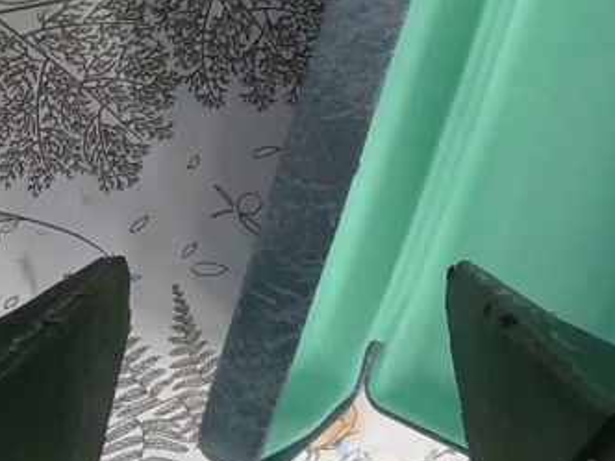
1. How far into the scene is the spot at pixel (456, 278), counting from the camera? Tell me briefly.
14.2 centimetres from the camera.
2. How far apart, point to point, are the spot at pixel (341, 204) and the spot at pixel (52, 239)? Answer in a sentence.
It's about 8.2 centimetres.
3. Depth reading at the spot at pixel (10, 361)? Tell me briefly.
9.1 centimetres from the camera.
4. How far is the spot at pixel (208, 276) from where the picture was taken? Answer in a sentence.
The depth is 19.9 centimetres.
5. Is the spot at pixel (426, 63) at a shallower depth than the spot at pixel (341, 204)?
No
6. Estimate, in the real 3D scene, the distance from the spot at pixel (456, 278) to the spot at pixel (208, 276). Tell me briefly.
Around 8.0 centimetres.
